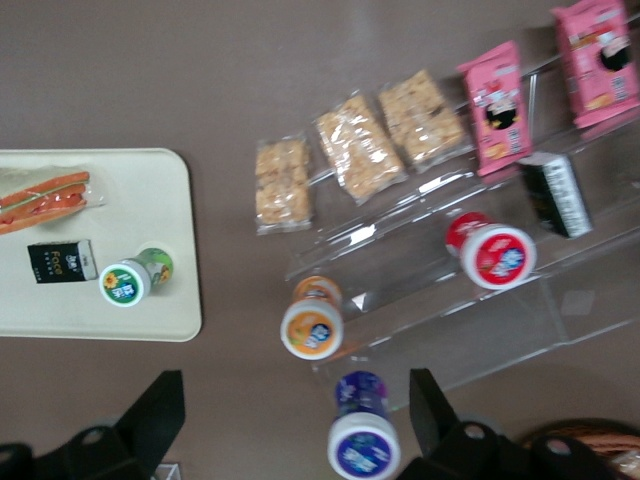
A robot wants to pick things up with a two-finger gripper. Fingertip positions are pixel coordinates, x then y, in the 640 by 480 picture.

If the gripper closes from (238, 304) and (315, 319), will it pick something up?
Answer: No

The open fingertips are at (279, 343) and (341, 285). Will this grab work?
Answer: Yes

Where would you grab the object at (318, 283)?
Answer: [[276, 310], [353, 328]]

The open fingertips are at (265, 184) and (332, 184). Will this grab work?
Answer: No

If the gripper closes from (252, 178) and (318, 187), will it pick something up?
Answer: Yes

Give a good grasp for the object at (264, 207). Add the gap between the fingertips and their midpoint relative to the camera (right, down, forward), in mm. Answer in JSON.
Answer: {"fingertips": [[251, 185], [319, 181]], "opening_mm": 83, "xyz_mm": [-47, -68, 462]}

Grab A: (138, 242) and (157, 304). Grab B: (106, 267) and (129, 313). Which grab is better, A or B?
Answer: A

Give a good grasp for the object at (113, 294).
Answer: [[117, 251], [152, 301]]

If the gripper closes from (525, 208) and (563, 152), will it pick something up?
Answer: Yes

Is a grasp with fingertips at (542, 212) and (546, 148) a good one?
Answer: No

